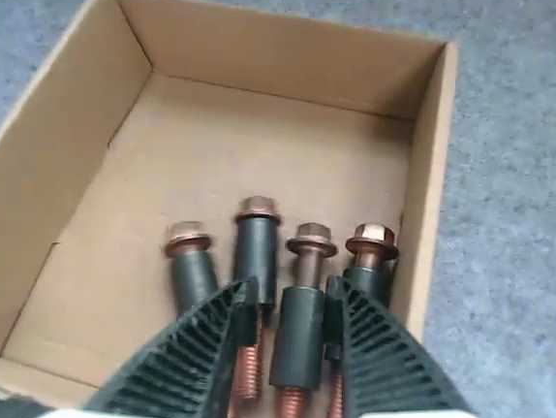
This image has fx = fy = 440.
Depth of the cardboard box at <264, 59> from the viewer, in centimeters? 20.0 cm
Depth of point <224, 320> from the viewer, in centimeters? 10.9 cm
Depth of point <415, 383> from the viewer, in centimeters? 8.3 cm
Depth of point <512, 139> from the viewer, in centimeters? 20.0 cm
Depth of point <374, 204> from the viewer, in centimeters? 18.9 cm
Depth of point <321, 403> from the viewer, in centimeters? 15.6 cm
